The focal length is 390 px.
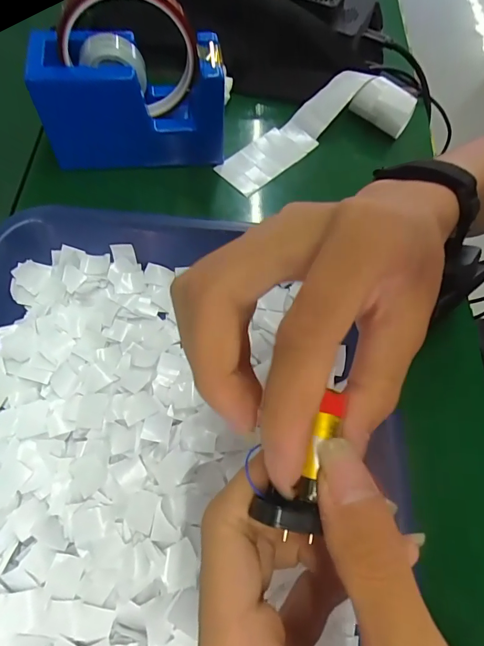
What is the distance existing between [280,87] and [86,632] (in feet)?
1.386

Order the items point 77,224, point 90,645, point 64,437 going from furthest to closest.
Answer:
point 77,224 → point 64,437 → point 90,645

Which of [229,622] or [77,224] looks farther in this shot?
[77,224]

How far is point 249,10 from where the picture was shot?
324mm

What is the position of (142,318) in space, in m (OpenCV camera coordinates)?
(-0.065, -0.003, 0.255)

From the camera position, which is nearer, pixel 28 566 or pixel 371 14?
pixel 28 566

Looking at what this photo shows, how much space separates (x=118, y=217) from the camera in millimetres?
256

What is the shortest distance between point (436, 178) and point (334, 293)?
130mm

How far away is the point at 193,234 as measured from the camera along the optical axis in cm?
25.9

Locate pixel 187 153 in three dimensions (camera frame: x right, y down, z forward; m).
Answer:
(-0.043, -0.134, 0.308)

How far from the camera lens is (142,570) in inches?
7.31

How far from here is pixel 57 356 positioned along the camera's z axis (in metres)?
0.234

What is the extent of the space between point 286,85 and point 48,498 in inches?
14.93

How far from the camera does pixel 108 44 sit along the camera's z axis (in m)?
0.256

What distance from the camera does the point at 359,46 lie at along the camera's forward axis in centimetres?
36.0

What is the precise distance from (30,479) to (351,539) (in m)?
0.172

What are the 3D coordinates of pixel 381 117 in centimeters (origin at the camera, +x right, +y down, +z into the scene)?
(12.1, -17.8, 33.6)

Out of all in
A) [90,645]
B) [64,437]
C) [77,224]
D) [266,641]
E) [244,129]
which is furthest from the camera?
[244,129]

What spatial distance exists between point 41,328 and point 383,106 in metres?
0.323

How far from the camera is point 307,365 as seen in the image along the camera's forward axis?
108mm

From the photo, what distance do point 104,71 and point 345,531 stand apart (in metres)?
0.286

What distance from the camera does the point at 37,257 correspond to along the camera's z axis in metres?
0.257
